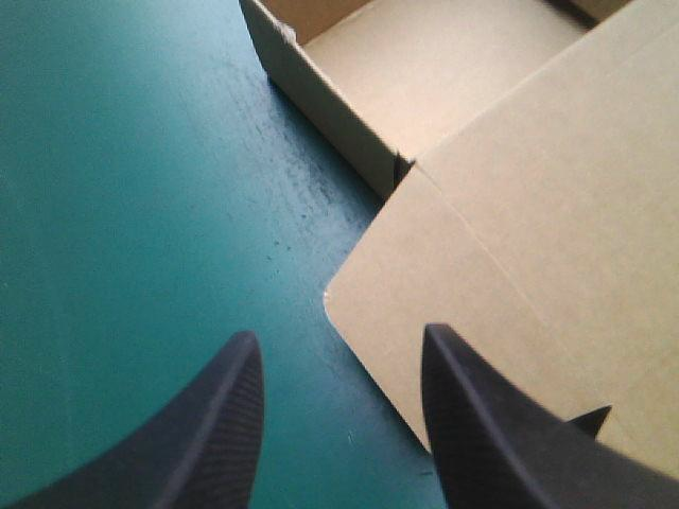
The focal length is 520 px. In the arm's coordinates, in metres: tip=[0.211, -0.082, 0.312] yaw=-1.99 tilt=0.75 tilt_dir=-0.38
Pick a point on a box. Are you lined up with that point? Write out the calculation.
Box: pixel (526, 232)
Going straight down, the gripper lands at: (358, 414)
Offset right in the picture ≈ 0.085 m
Offset up in the picture ≈ 0.074 m
Picture right, in the arm's axes = (cos(yaw), sin(yaw)) = (cos(-1.99), sin(-1.99)) = (-0.407, -0.913)
Picture up, in the arm's axes = (-sin(yaw), cos(yaw)) = (0.913, -0.407)
Move = offset right × picture right + offset up × picture up = 0.085 × (-0.407, -0.913) + 0.074 × (0.913, -0.407) = (0.033, -0.108) m
Goal = tip + move = (0.211, -0.082) + (0.033, -0.108) = (0.244, -0.190) m
Distance to move = √(0.033² + (-0.108)²) = 0.113 m
Lined up (within 0.02 m)? 0.113 ≥ 0.02, so no
